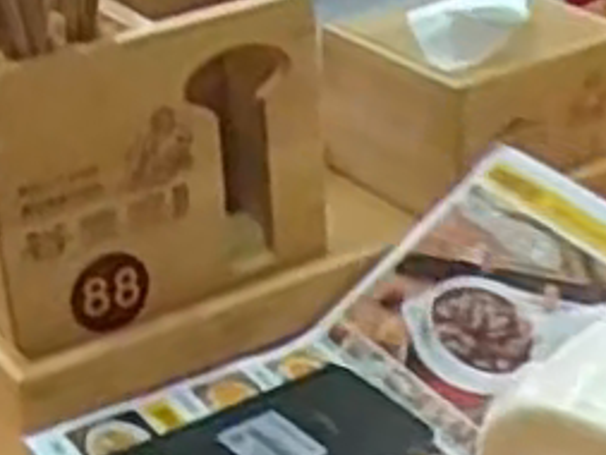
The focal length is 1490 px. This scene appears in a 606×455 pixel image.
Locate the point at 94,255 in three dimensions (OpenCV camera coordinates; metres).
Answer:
(-0.094, 0.012, 0.667)

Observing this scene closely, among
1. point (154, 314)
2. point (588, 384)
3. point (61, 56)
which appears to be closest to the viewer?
point (588, 384)

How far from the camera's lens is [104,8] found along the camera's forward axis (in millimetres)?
650

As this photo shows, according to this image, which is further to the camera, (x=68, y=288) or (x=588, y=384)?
(x=68, y=288)

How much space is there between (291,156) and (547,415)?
0.31 metres

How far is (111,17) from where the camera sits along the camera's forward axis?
651 millimetres

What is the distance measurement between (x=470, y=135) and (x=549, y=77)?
0.172 feet

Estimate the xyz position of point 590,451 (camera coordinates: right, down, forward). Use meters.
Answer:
(0.080, 0.062, 0.412)

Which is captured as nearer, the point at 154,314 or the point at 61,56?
the point at 61,56

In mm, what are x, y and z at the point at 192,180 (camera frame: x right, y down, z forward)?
(-50, -21, 680)

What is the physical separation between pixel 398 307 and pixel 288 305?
5.4cm

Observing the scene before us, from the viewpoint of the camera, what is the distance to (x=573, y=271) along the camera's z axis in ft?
2.18

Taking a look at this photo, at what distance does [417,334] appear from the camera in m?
0.69

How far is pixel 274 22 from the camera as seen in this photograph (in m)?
0.68

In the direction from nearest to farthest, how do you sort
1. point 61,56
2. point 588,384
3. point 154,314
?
point 588,384 → point 61,56 → point 154,314

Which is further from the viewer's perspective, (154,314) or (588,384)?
(154,314)

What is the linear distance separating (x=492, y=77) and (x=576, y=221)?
0.10 metres

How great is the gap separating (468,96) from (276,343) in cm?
15.8

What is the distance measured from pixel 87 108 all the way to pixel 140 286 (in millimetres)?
93

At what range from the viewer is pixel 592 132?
805 millimetres

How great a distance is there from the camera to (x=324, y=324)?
0.71 metres

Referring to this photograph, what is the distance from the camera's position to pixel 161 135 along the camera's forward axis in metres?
0.66

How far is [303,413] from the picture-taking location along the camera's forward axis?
0.65m
